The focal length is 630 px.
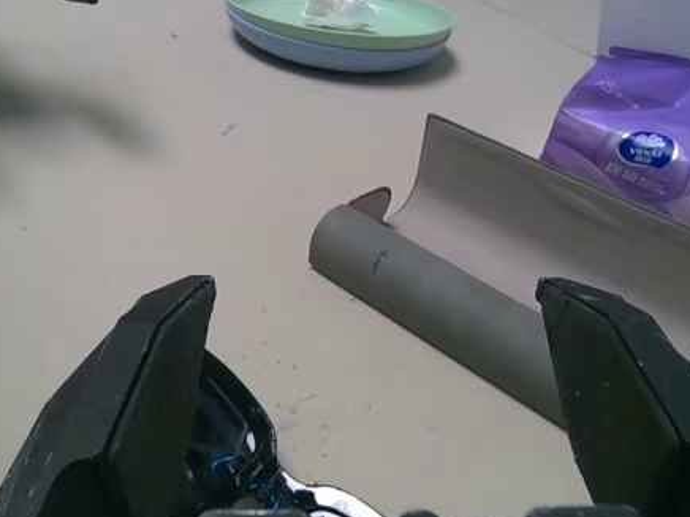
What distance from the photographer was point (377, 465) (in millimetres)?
203

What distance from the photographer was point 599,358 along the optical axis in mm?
102

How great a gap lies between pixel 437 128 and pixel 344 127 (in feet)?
0.363

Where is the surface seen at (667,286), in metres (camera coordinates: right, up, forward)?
(0.136, -0.012, 0.270)

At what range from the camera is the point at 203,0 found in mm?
573

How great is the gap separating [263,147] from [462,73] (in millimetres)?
231

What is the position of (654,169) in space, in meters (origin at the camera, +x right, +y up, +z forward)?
(0.171, 0.049, 0.352)

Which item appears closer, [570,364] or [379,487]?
[570,364]

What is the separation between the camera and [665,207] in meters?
0.358

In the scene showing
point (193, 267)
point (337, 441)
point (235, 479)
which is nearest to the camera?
point (235, 479)

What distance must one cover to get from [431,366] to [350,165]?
0.512 feet

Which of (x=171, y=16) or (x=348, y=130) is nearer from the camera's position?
(x=348, y=130)

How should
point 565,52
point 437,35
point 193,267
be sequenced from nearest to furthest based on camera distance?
point 193,267 < point 437,35 < point 565,52

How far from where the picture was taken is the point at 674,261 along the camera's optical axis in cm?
26.3

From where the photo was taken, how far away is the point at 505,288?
0.939 feet

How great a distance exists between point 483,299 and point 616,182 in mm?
178

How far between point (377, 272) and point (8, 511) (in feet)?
0.653

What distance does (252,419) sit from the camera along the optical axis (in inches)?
7.23

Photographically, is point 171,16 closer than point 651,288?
No

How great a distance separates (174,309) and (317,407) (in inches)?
4.77

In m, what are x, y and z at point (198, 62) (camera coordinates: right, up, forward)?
(-0.107, 0.145, 0.452)

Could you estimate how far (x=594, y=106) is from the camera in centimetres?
36.9

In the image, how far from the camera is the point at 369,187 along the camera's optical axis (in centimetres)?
34.6
